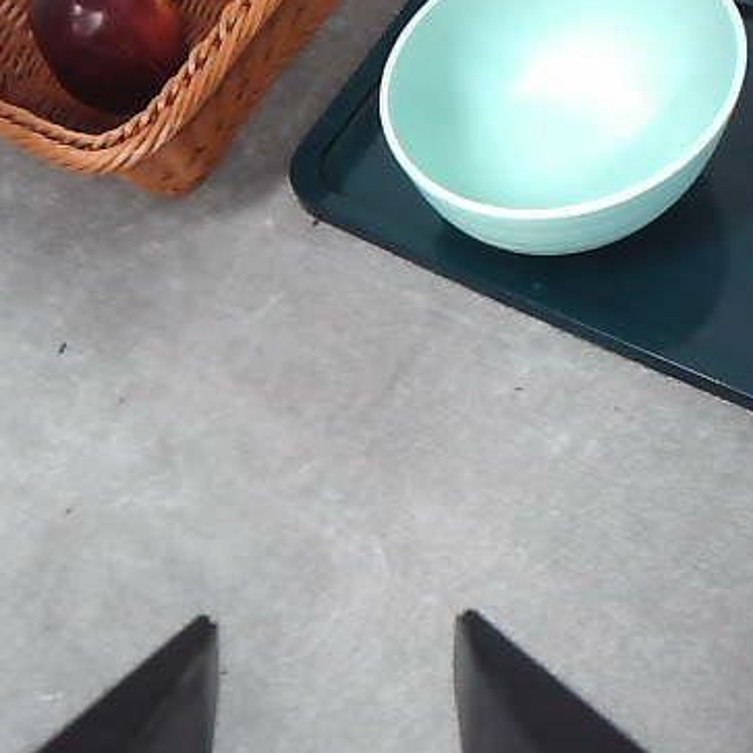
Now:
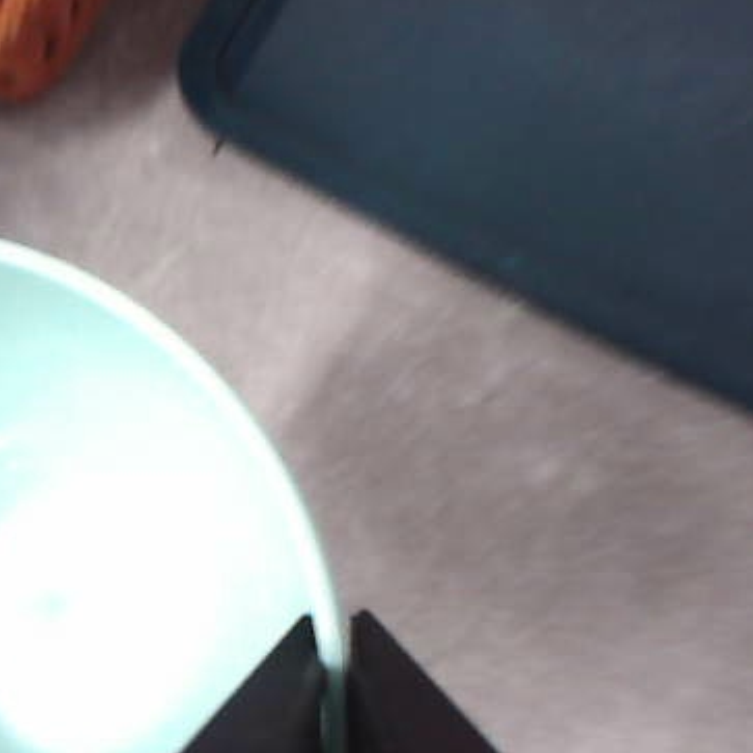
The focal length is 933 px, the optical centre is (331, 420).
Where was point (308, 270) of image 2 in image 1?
[380, 303]
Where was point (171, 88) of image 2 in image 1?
[284, 183]
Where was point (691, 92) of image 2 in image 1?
hidden
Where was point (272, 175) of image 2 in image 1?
[356, 238]
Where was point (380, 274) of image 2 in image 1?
[436, 303]
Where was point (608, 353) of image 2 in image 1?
[613, 355]
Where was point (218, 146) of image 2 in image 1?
[317, 220]
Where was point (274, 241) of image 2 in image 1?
[356, 283]
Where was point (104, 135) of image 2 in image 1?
[233, 216]
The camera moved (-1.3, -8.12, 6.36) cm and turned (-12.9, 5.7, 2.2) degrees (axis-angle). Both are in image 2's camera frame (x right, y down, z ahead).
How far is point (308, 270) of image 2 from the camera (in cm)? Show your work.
Match in image 1: (380, 303)
Lens distortion: small
Without the rotation = (380, 303) rotated by (12.9, -5.7, -2.2) degrees = (278, 79)
Shift in y = 79 - 270 = -191 px
Pixels from centre = 79 - 420 = -341 px
Depth = (focal length * move down - pixels from centre * move ahead) / shift = (933 * (-8.12) - (-341) * 6.36) / (-191) = (-7575.96 - (-2168.76)) / (-191) = -5407.2 / (-191) = 28.3 cm
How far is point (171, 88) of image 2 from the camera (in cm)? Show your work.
Match in image 1: (284, 183)
Lens distortion: small
Without the rotation = (284, 183) rotated by (12.9, -5.7, -2.2) degrees = (167, -59)
Shift in y = -59 - 88 = -147 px
Pixels from centre = -59 - 420 = -479 px
Depth = (focal length * move down - pixels from centre * move ahead) / shift = (933 * (-8.12) - (-479) * 6.36) / (-147) = (-7575.96 - (-3046.44)) / (-147) = -4529.52 / (-147) = 30.8 cm
